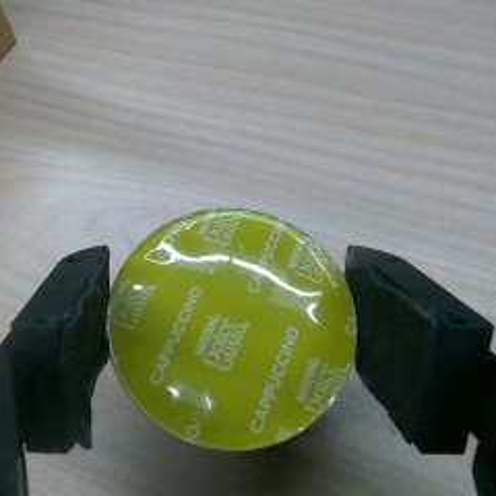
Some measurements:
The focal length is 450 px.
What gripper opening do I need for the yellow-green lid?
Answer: 1.7 inches
